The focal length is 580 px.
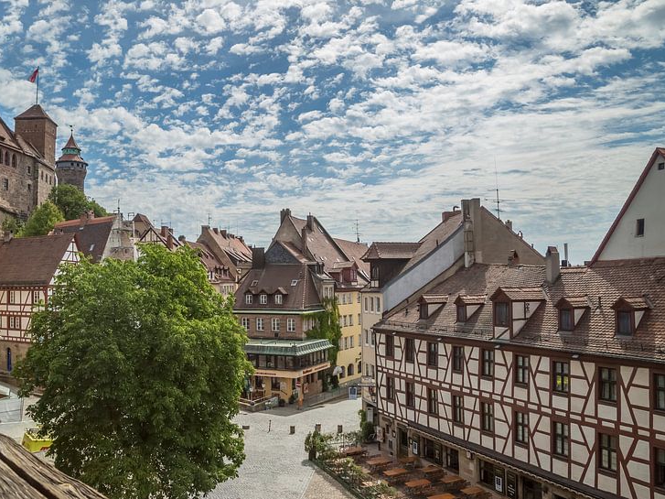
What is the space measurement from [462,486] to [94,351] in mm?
16692

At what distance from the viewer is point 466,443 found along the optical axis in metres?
26.0

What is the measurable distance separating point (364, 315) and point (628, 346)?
2152 cm

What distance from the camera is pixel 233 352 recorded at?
2195cm

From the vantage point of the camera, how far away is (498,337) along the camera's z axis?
79.7ft

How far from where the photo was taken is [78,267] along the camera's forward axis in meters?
21.7

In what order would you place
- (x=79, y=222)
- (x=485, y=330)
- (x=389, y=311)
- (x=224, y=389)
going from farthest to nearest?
(x=79, y=222), (x=389, y=311), (x=485, y=330), (x=224, y=389)

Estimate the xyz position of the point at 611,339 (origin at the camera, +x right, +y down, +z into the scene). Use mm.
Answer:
(9441, 3036, 19886)

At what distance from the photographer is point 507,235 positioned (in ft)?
121

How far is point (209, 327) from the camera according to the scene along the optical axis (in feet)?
66.9

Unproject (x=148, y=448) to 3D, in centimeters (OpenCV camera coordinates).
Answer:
(-612, 661, 1936)

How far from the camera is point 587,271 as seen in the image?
2481 centimetres

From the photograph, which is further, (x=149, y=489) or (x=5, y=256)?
(x=5, y=256)

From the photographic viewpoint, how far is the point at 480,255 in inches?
1375

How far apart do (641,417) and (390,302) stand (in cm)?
1778

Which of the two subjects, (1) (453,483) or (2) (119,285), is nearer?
(2) (119,285)

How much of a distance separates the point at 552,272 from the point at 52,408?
808 inches

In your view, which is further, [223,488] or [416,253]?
[416,253]

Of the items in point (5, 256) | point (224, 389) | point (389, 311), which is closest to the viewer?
point (224, 389)

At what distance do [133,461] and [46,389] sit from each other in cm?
423

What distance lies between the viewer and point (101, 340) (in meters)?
18.9

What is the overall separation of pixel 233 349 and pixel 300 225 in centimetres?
3752

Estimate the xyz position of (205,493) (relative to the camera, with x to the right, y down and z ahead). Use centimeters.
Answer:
(-439, 843, 2009)
